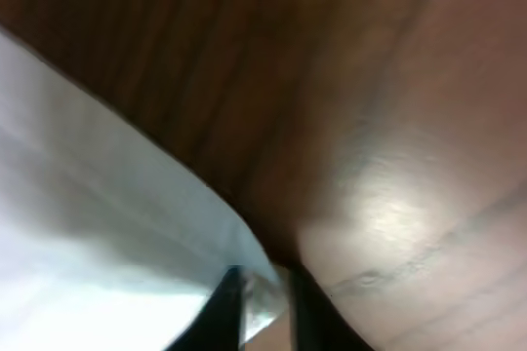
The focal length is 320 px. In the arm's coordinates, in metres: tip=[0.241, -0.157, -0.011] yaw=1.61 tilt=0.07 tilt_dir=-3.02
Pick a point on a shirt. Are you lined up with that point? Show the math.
Shirt: at (72, 224)
Spot straight below the gripper: (264, 288)
Gap right in the image ≈ -0.055 m
Gap up in the image ≈ 0.021 m
Image right, in the arm's axes = (cos(yaw), sin(yaw)) = (cos(1.61), sin(1.61)) = (-0.039, 0.999)
Image up, in the arm's axes = (-sin(yaw), cos(yaw)) = (-0.999, -0.039)
Move = gap right * image right + gap up * image up = -0.055 * (-0.039, 0.999) + 0.021 * (-0.999, -0.039) = (-0.019, -0.056) m
New position = tip + move = (0.241, -0.157) + (-0.019, -0.056) = (0.222, -0.213) m
Length of the move = sqrt((-0.019)^2 + (-0.056)^2) = 0.059 m
Lined up (within 0.02 m)? 0.059 >= 0.02, so no
